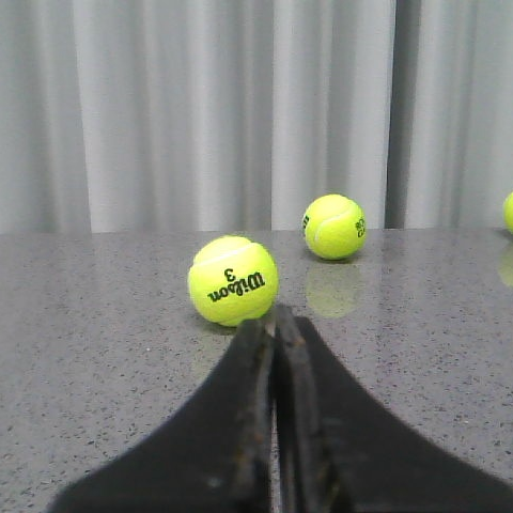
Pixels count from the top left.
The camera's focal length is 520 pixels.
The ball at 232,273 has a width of 6.7 centimetres.
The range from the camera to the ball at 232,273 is 37.2 centimetres.
